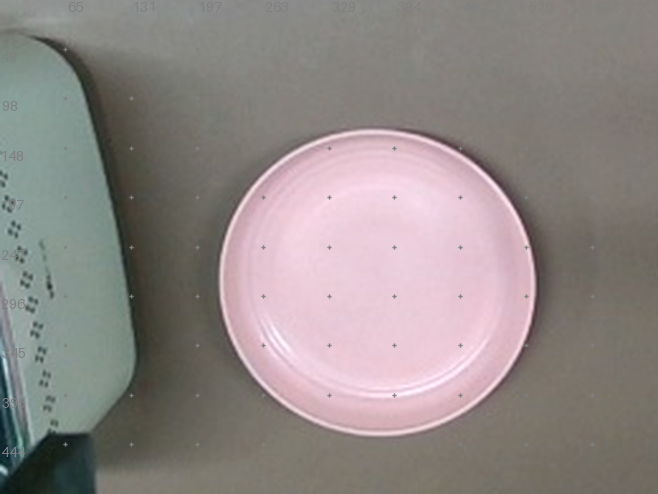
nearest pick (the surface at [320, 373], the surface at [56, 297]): The surface at [56, 297]
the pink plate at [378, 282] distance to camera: 65 cm
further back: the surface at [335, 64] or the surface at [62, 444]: The surface at [335, 64]
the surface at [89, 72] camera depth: 64 cm
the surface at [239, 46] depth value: 62 cm
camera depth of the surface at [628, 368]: 64 cm
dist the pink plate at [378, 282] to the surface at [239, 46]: 18 cm
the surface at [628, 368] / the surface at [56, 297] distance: 36 cm
